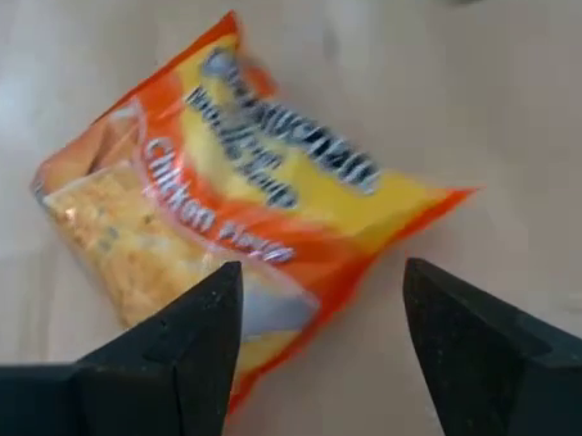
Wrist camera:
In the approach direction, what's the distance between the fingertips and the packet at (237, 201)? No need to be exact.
3 cm along the approach axis.
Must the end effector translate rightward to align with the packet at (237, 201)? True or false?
False
